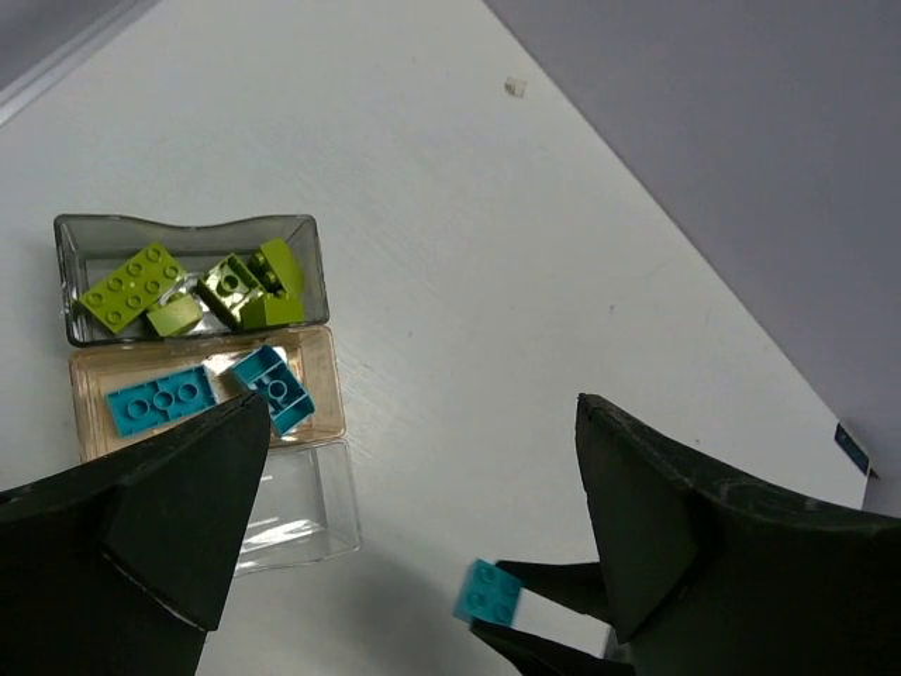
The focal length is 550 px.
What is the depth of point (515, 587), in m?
0.322
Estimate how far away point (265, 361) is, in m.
0.401
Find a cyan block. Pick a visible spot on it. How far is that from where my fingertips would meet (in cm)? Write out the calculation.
Where the fingertips would meet: at (420, 405), depth ≈ 14.9 cm
Cyan block: at (489, 592), depth ≈ 31.9 cm
Ahead = object depth - fingertip depth = 31.9 - 14.9 = 17.0 cm
Right of the fingertips ≈ 3.4 cm
Down from the fingertips ≈ 12.8 cm
Straight-line distance = √(ahead² + right² + down²) = √(17.0² + 3.4² + 12.8²) = 21.5 cm
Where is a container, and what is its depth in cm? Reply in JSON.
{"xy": [95, 245], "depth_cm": 37.5}
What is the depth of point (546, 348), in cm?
57.7
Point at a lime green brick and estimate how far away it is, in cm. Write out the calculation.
Position in the image: (127, 292)
Edge pixels: (96, 317), (169, 255)
Span in the image = √((169 - 96)² + (317 - 255)²) = 96 px
Physical span ≈ 6.3 cm
Depth = focal length · physical span / span in the image = 550 · 6.3 / 96 = 36.1 cm
